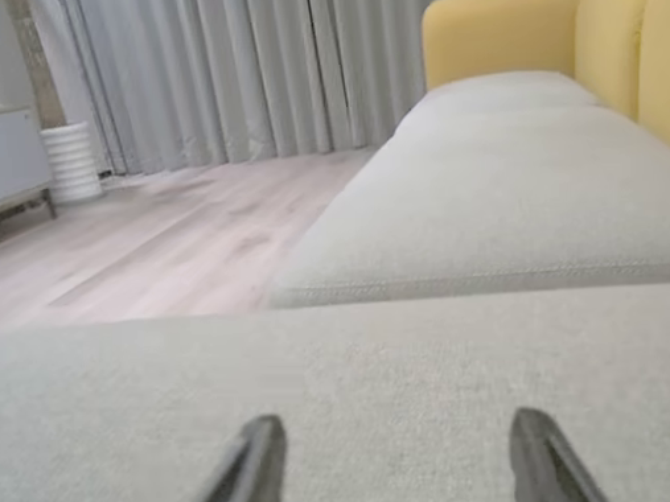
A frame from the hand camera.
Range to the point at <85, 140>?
3.46 metres or so.
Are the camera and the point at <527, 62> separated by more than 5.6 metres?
No
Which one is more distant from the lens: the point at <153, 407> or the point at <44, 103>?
The point at <44, 103> is further away.
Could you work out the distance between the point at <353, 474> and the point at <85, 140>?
roughly 3.47 metres
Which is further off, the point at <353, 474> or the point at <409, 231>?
The point at <409, 231>, by depth.
